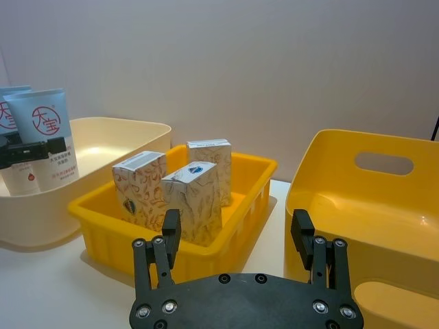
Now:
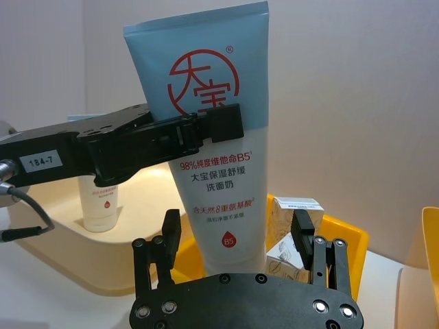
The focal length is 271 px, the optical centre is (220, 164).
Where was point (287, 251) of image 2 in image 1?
[180, 173]
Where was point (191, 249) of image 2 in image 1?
[105, 194]
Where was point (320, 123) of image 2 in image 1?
[229, 72]
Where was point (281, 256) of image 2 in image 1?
[173, 177]
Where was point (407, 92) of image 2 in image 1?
[293, 31]
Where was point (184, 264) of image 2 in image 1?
[100, 208]
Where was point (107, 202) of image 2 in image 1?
[30, 175]
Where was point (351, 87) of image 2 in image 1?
[248, 33]
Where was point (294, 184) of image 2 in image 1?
[219, 135]
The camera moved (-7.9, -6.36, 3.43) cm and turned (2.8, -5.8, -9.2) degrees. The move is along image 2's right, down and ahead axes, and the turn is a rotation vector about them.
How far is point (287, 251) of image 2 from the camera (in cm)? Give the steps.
Same point in image 1: (180, 173)
Lens distortion: small
With the camera's turn undone = (180, 173) rotated by (-2.8, 5.8, 9.2) degrees = (206, 182)
Disparity in x = 206 − 287 = -81 px
Pixels from centre = 206 − 220 = -14 px
Depth = (focal length × move right − pixels from centre × move ahead) / disparity = (271 × (-7.9) − (-14) × 3.43) / (-81) = (-2140.9 − (-48.02)) / (-81) = -2092.88 / (-81) = 25.8 cm
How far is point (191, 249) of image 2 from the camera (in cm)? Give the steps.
Same point in image 1: (105, 194)
Lens distortion: small
With the camera's turn undone = (105, 194) rotated by (-2.8, 5.8, 9.2) degrees = (131, 190)
Disparity in x = 131 − 191 = -60 px
Pixels from centre = 131 − 220 = -89 px
Depth = (focal length × move right − pixels from centre × move ahead) / disparity = (271 × (-7.9) − (-89) × 3.43) / (-60) = (-2140.9 − (-305.27)) / (-60) = -1835.63 / (-60) = 30.6 cm
